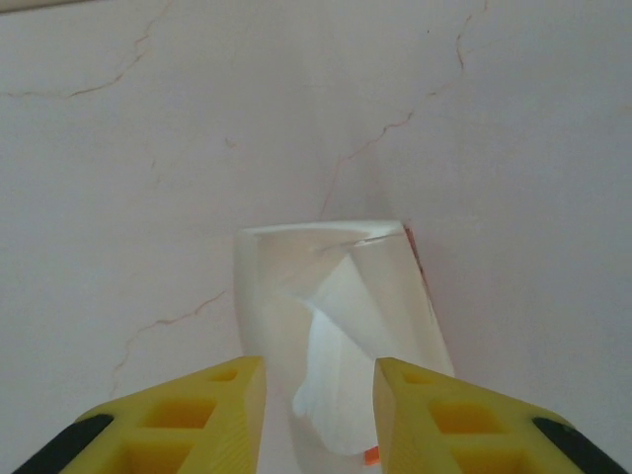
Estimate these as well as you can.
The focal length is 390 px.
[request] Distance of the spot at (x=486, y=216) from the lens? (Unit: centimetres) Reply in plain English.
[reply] The camera is separated from the spot at (x=486, y=216) by 23.7 cm.
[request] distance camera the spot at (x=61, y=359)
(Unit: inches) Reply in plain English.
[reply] Seen from the camera, the spot at (x=61, y=359) lies at a depth of 9.9 in.
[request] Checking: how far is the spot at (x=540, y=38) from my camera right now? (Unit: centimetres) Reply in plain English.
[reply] The distance from the camera to the spot at (x=540, y=38) is 24.5 cm.
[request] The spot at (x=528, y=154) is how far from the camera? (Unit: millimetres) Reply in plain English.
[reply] Relative to the camera, the spot at (x=528, y=154) sits at a depth of 238 mm.
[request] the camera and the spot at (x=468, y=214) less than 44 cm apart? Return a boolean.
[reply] true
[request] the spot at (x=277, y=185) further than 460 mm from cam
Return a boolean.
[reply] false
